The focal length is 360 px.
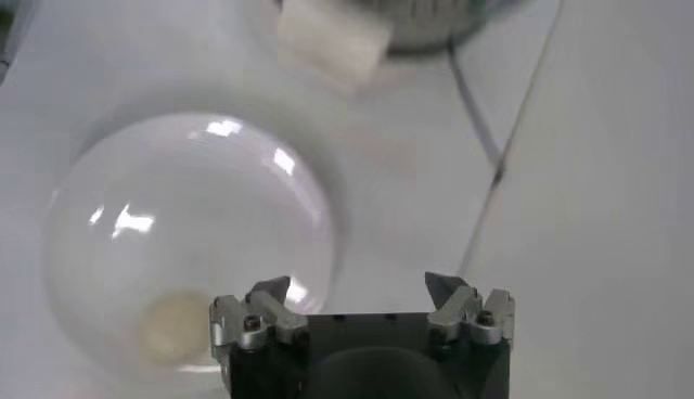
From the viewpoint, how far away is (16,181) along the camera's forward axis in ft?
1.245

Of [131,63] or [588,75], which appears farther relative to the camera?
[588,75]

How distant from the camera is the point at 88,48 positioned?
0.391 metres

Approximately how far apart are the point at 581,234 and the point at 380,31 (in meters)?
0.524

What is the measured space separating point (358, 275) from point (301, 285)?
80mm

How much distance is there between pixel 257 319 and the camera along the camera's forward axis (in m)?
0.153

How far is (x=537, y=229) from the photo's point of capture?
1.868 feet

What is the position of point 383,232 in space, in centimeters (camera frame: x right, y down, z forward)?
(4.7, 3.7, 49.7)

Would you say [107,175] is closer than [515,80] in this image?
Yes

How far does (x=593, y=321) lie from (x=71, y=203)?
78.2cm

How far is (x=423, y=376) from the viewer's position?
0.120m

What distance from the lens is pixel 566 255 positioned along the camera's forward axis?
0.587 meters

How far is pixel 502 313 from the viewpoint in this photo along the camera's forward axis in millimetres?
159

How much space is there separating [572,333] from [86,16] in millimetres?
816

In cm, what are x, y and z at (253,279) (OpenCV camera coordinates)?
(-12.0, 9.2, 44.7)

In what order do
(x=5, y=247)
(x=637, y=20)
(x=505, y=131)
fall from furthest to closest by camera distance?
(x=637, y=20), (x=505, y=131), (x=5, y=247)

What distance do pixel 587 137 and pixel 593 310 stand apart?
0.972 ft

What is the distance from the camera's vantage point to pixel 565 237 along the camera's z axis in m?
0.585

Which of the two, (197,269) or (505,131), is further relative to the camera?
(505,131)

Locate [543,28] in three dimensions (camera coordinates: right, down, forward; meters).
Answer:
(0.305, -0.278, 0.554)

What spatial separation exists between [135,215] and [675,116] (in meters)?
0.882

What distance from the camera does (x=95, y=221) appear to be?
392 mm

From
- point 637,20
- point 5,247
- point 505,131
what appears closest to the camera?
point 5,247
